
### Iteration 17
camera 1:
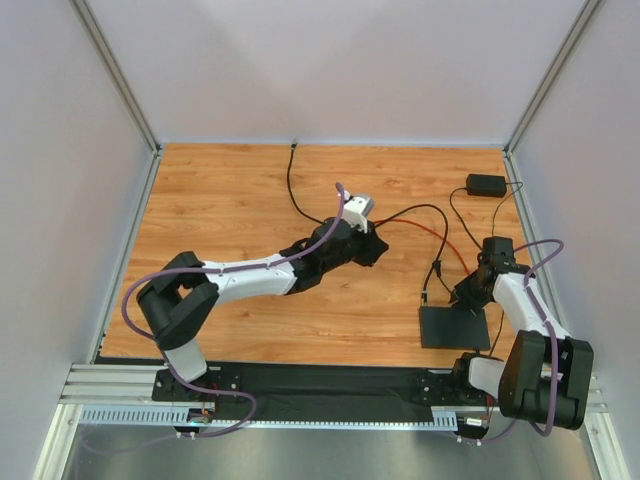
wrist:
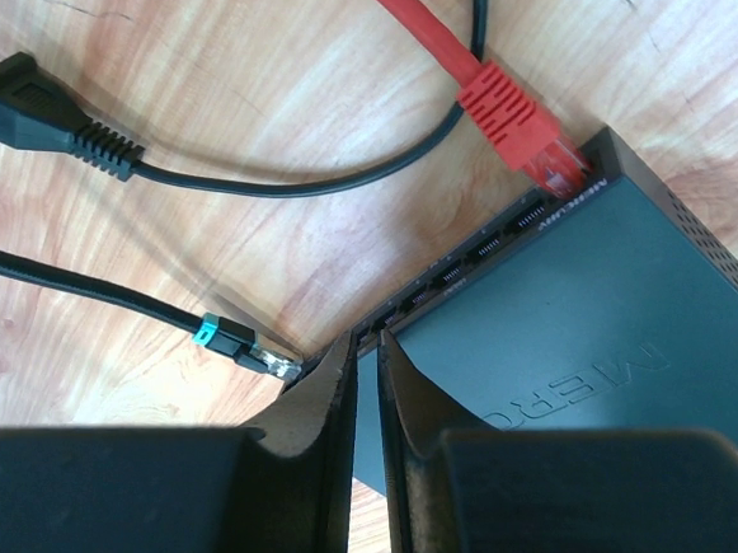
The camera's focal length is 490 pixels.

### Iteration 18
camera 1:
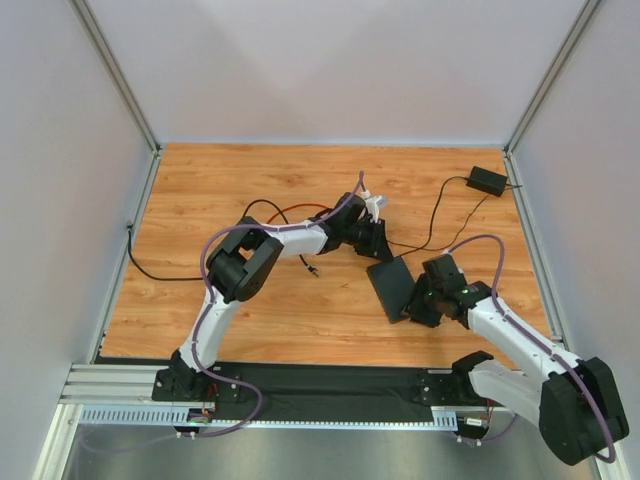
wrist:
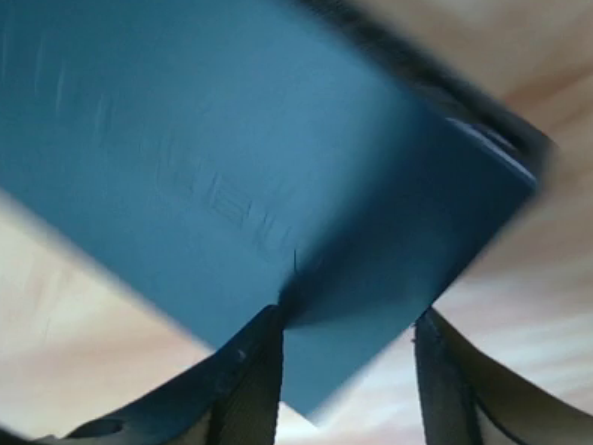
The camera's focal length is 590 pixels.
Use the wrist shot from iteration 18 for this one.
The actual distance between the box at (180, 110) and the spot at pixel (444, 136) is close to 5.4 cm.
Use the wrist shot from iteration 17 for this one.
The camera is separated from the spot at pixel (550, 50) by 11.0 cm.
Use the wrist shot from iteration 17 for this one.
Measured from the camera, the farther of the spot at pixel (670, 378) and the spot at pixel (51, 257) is the spot at pixel (51, 257).
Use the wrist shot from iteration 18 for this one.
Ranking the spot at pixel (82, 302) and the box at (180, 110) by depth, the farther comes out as the spot at pixel (82, 302).
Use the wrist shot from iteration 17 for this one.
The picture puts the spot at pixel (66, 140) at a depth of 13.7 cm.
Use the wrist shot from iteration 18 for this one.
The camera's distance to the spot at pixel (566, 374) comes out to 15.2 cm.
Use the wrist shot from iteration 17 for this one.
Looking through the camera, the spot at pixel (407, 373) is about 10.8 cm away.
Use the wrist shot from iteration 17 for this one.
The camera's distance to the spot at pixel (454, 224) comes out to 14.6 cm.
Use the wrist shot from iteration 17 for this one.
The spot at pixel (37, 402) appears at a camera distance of 29.2 cm.
